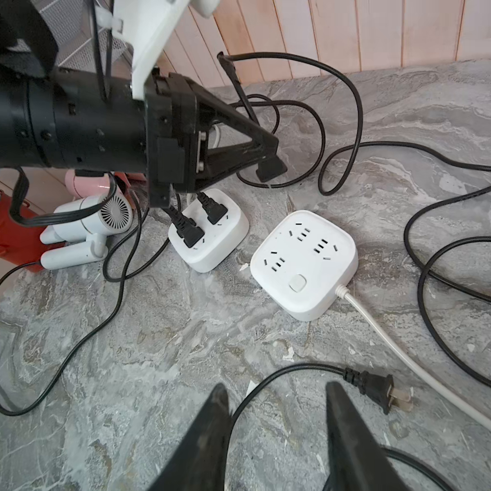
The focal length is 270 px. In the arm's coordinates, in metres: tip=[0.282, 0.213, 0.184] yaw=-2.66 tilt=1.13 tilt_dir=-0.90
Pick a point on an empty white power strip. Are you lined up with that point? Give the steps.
Empty white power strip: at (304, 258)
Going straight down, the gripper lands at: (357, 431)
Gap right in the image ≈ -0.028 m
Gap up in the image ≈ 0.141 m
Image right, in the arm's axes = (cos(yaw), sin(yaw)) = (cos(-2.66), sin(-2.66)) = (-0.886, -0.463)
Image up, in the arm's axes = (-sin(yaw), cos(yaw)) = (0.463, -0.886)
Move = gap right · image right + gap up · image up = -0.028 · (-0.886, -0.463) + 0.141 · (0.463, -0.886) = (0.090, -0.112) m
Goal = tip + move = (0.282, 0.213) + (0.090, -0.112) = (0.372, 0.101) m
Distance to move = √(0.090² + (-0.112)²) = 0.144 m
Lined up (within 0.02 m)? 0.144 ≥ 0.02, so no
